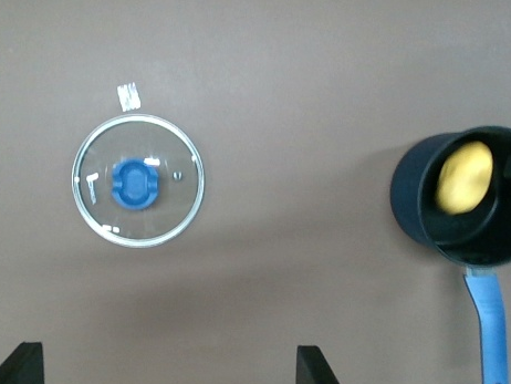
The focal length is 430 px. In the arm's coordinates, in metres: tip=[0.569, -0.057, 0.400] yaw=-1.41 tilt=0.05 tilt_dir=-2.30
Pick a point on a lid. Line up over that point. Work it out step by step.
Lid: at (137, 168)
Where the gripper would land: (182, 200)
Error right in the image ≈ -0.052 m
Error up in the image ≈ 0.046 m
Image right, in the arm's axes = (cos(yaw), sin(yaw)) = (cos(-1.41), sin(-1.41)) = (0.160, -0.987)
Image up, in the arm's axes = (-sin(yaw), cos(yaw)) = (0.987, 0.160)
Move = error right · image right + error up · image up = -0.052 · (0.160, -0.987) + 0.046 · (0.987, 0.160) = (0.037, 0.059) m
Goal = tip + move = (0.569, -0.057) + (0.037, 0.059) = (0.606, 0.002) m
Distance to move = √(0.037² + 0.059²) = 0.070 m
Already lined up (within 0.02 m)? 0.070 ≥ 0.02, so no
